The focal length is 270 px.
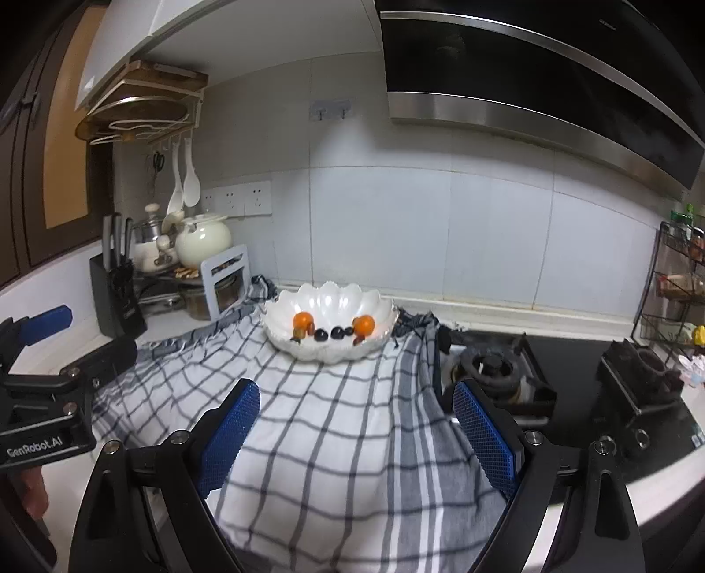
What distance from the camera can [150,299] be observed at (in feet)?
1.958

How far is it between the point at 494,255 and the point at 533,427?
1.326 ft

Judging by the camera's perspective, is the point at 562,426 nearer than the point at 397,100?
Yes

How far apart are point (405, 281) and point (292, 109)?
0.525 meters

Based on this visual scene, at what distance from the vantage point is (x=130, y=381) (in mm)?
388

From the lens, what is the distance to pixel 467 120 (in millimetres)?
398

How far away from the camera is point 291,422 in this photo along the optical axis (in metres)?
0.365

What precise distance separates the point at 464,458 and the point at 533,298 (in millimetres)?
497

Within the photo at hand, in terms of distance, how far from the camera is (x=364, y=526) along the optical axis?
22.0 cm

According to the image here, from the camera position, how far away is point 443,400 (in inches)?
13.71

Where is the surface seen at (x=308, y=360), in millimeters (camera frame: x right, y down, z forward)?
(-92, 110, 505)

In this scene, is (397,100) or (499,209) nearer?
(397,100)

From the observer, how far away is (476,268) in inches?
23.89

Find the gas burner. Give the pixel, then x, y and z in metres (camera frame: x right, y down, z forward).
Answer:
[494, 370], at (0.229, 0.113, 0.401)

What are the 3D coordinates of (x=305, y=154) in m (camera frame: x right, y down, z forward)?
(-0.123, -0.361, 0.579)

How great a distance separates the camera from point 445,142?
502 millimetres

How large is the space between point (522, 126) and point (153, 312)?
1.067 m
